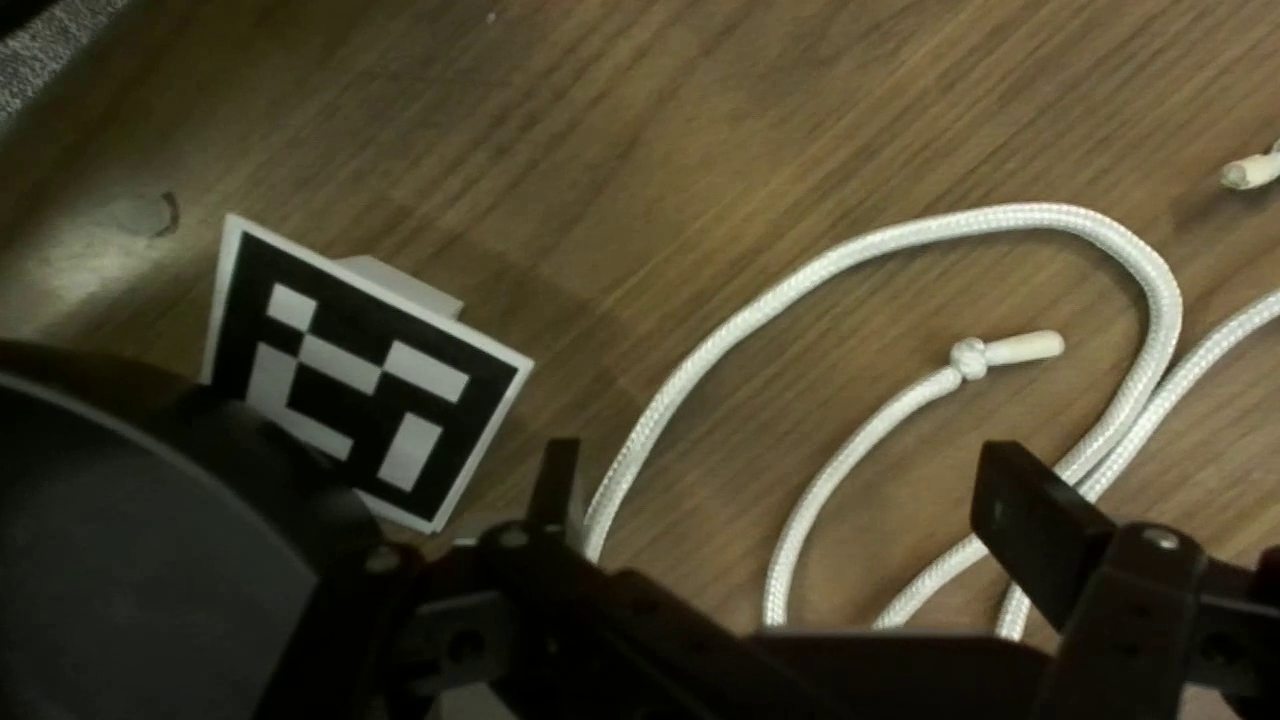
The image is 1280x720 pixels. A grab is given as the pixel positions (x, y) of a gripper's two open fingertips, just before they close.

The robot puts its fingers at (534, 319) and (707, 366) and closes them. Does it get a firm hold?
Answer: No

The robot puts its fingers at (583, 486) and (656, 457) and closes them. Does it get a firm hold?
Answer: No

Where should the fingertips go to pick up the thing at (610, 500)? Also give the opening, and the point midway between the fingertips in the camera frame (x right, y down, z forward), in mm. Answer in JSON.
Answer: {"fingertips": [[567, 451], [669, 495]], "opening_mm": 30, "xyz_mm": [-6, 29, 195]}

